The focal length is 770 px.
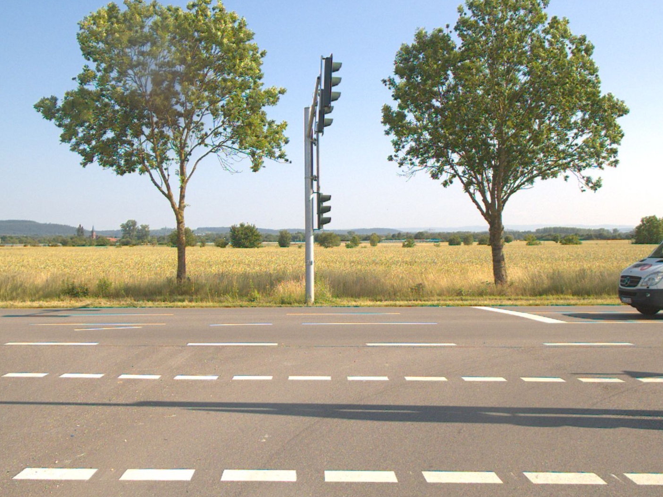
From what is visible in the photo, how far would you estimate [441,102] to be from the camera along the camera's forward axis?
3331cm

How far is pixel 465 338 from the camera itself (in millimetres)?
13986

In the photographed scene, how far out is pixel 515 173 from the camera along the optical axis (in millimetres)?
33788

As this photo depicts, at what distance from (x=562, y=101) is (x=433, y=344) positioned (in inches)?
1048

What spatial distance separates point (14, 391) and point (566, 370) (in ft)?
22.0

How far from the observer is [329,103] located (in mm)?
18966

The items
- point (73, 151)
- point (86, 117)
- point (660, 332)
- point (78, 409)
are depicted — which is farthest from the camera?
point (73, 151)

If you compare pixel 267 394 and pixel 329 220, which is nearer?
pixel 267 394

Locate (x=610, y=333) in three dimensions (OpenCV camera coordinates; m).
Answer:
(5.24, 1.53, 14.62)

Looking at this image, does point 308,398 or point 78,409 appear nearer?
point 78,409

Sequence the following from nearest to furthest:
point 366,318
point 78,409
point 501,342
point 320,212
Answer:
1. point 78,409
2. point 501,342
3. point 366,318
4. point 320,212

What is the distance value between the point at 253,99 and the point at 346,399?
79.2 feet

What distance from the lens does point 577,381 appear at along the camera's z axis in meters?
9.18

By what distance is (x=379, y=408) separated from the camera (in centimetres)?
736

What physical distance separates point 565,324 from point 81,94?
850 inches

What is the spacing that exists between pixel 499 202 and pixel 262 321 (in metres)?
18.4

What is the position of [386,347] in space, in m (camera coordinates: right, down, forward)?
(0.86, 1.50, 12.16)

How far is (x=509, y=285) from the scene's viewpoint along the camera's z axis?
34009mm

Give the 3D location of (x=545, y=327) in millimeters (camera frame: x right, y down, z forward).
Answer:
(4344, 1536, 15726)

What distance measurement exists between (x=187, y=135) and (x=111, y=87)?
3698 millimetres

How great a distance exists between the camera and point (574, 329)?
15.3 m

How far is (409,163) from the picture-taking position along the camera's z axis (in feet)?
108

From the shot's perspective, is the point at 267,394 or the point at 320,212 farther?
the point at 320,212
